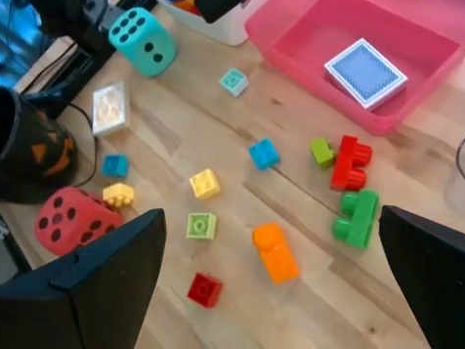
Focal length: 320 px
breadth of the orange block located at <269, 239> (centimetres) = 3.3
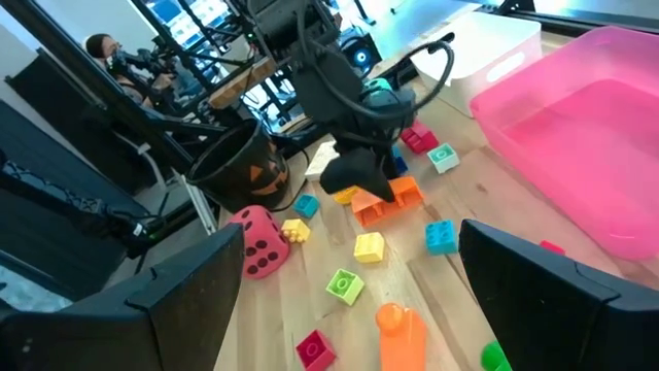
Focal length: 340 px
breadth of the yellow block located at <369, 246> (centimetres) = 3.6
